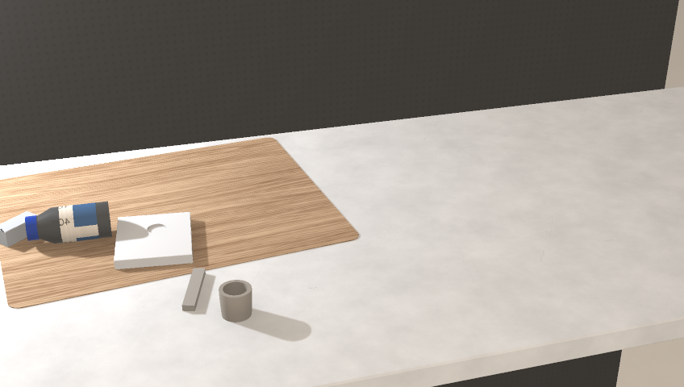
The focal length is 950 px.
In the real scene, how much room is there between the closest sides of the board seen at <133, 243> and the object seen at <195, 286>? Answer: About 22 millimetres
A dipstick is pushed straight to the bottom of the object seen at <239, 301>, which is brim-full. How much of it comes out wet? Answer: About 30 millimetres
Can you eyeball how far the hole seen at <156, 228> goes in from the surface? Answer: About 3 millimetres
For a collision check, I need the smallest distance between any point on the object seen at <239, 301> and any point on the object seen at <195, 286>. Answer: About 29 millimetres
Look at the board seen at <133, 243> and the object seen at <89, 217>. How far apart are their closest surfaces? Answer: About 6 millimetres
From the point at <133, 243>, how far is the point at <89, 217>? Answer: About 63 millimetres
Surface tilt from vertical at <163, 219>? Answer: About 89°
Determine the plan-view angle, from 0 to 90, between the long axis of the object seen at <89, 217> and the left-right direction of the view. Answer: About 15°
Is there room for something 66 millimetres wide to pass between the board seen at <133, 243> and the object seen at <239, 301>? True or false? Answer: True
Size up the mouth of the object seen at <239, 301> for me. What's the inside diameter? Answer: About 27 millimetres
